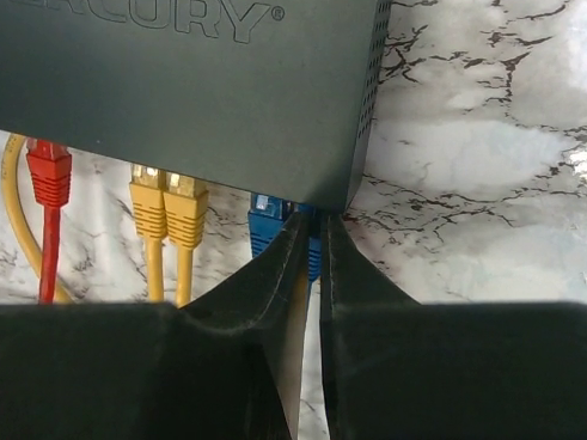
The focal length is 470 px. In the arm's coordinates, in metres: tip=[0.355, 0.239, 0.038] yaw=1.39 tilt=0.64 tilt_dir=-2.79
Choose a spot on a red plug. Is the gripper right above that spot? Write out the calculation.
Red plug: at (48, 157)
Spot straight below the gripper: (338, 194)
Offset right in the picture ≈ -0.106 m
Offset up in the picture ≈ 0.012 m
Picture right, in the arm's axes = (cos(yaw), sin(yaw)) = (cos(1.39), sin(1.39)) = (0.180, 0.984)
Picture up, in the arm's axes = (-sin(yaw), cos(yaw)) = (-0.984, 0.180)
Move = offset right · picture right + offset up · picture up = -0.106 · (0.180, 0.984) + 0.012 · (-0.984, 0.180) = (-0.031, -0.102) m
Goal = tip + move = (0.355, 0.239) + (-0.031, -0.102) = (0.324, 0.137) m
Distance to move = √((-0.031)² + (-0.102)²) = 0.107 m
Lined up (within 0.02 m)? 0.107 ≥ 0.02, so no
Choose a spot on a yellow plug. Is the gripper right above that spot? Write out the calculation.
Yellow plug: at (148, 181)
Spot straight below the gripper: (338, 194)
Offset right in the picture ≈ -0.062 m
Offset up in the picture ≈ 0.007 m
Picture right, in the arm's axes = (cos(yaw), sin(yaw)) = (cos(1.39), sin(1.39)) = (0.180, 0.984)
Picture up, in the arm's axes = (-sin(yaw), cos(yaw)) = (-0.984, 0.180)
Move = offset right · picture right + offset up · picture up = -0.062 · (0.180, 0.984) + 0.007 · (-0.984, 0.180) = (-0.018, -0.060) m
Goal = tip + move = (0.355, 0.239) + (-0.018, -0.060) = (0.337, 0.179) m
Distance to move = √((-0.018)² + (-0.060)²) = 0.063 m
Lined up (within 0.02 m)? 0.063 ≥ 0.02, so no
